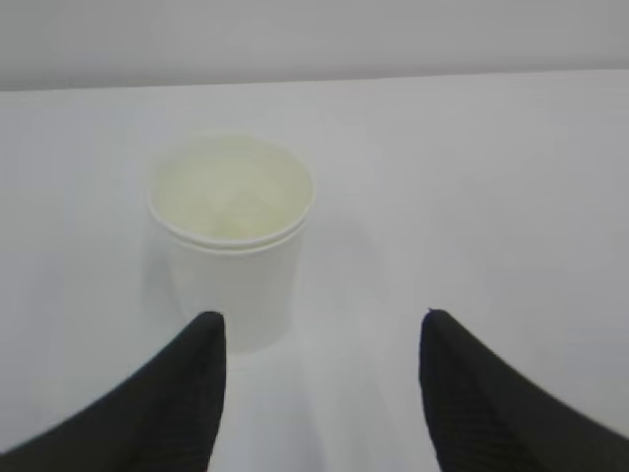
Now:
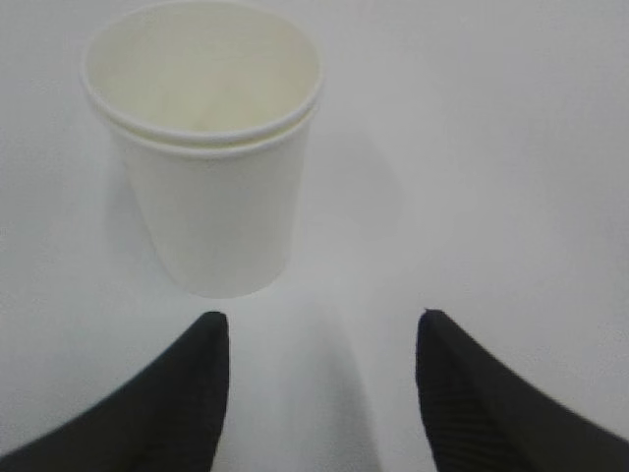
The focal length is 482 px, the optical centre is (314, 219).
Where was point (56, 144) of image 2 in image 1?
[97, 227]
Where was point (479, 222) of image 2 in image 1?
[442, 293]
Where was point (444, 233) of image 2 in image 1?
[414, 302]
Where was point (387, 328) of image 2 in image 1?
[365, 382]
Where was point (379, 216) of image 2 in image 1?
[361, 288]
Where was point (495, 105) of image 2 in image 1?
[460, 190]
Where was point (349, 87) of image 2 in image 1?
[338, 174]
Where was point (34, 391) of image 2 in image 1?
hidden
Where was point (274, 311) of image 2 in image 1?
[275, 368]
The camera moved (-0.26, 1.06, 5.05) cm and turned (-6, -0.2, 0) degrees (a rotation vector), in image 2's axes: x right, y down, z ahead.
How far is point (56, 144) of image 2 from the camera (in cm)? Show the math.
Match in image 1: (97, 227)
Lens distortion: small
With the camera's turn undone = (97, 227) rotated by (6, 0.2, 0) degrees = (98, 176)
Shift in x = 98 - 56 = 42 px
Pixels from centre = 98 - 314 = -216 px
Depth = (focal length * move right - pixels from centre * move ahead) / shift = (482 * (-0.26) - (-216) * 5.05) / 42 = (-125.32 - (-1090.8)) / 42 = 965.48 / 42 = 23.0 cm
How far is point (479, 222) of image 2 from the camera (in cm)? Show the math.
Match in image 1: (442, 293)
Lens distortion: small
With the camera's turn undone = (442, 293) rotated by (6, 0.2, 0) degrees = (442, 242)
Shift in x = 442 - 479 = -37 px
Pixels from centre = 442 - 314 = 128 px
Depth = (focal length * move right - pixels from centre * move ahead) / shift = (482 * (-0.26) - 128 * 5.05) / (-37) = (-125.32 - 646.4) / (-37) = -771.72 / (-37) = 20.9 cm
